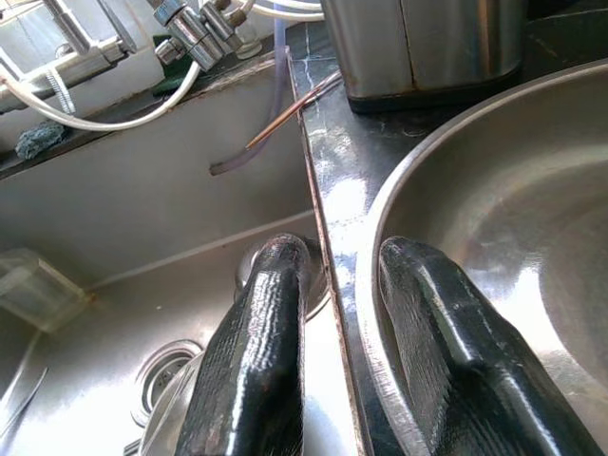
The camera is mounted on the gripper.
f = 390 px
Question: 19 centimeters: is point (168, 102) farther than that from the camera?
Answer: yes

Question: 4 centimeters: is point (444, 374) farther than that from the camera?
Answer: yes

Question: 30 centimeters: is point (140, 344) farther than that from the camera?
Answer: yes

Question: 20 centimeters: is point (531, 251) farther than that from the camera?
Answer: no

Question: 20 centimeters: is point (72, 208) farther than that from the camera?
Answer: yes

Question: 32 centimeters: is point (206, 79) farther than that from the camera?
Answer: yes

